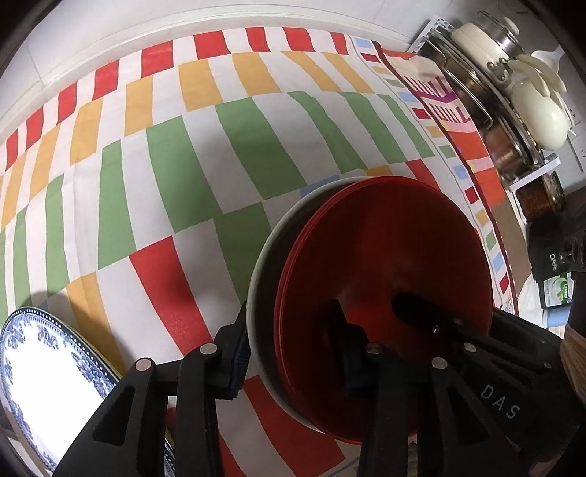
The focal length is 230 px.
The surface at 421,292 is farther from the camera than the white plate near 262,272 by 1.3 in.
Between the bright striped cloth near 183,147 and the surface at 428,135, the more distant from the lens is the surface at 428,135.
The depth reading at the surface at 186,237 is 5.4 in.
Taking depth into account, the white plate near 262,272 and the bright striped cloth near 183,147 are 5.1 in apart.
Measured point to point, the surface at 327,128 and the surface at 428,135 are 6.6 in apart.
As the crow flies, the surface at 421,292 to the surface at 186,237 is 6.1 in.
